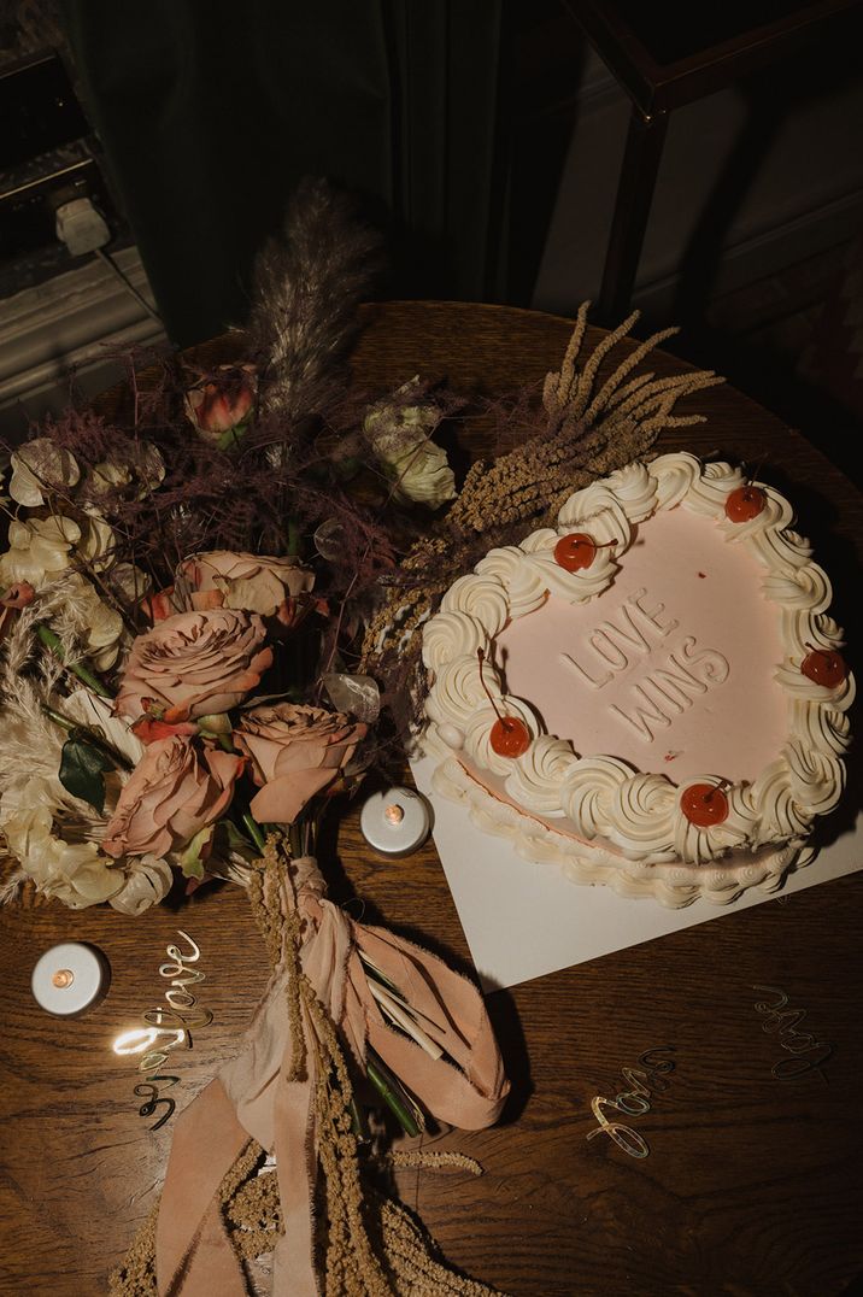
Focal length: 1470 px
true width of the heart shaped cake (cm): 23.6
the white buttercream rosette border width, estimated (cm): 23.7
